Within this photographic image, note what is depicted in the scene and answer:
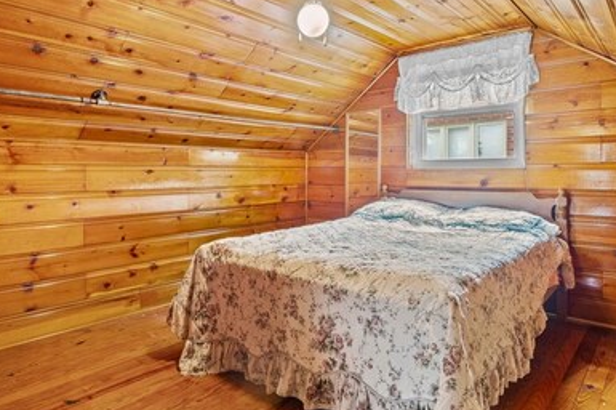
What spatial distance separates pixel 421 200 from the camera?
150 inches

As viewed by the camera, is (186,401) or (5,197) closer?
(186,401)

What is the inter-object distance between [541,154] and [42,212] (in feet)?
11.6

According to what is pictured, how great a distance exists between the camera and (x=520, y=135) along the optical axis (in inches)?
134

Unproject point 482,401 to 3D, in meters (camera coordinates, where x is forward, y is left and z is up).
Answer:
(1.74, -0.65, -0.73)

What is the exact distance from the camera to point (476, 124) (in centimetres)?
362

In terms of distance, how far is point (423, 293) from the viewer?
1.68 m

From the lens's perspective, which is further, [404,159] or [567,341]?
[404,159]

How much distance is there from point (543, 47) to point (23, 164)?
3.71m

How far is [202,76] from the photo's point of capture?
2.96 meters

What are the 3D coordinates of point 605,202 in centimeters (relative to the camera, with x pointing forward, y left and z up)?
(311, -206, 3)

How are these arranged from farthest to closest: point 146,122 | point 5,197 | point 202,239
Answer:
1. point 202,239
2. point 146,122
3. point 5,197

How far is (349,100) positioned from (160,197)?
200 centimetres

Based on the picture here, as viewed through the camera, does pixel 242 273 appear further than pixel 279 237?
No

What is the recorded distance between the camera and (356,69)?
12.5 ft

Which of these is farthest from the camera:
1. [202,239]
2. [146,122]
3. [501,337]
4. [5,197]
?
[202,239]

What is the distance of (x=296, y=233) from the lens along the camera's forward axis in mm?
2931

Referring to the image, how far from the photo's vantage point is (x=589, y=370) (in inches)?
100

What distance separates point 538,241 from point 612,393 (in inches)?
32.4

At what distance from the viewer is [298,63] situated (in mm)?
3305

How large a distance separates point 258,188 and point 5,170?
2.15 metres

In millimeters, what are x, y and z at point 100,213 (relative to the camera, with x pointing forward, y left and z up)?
(3143, 1508, -53)

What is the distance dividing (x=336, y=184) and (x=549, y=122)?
2.01 meters
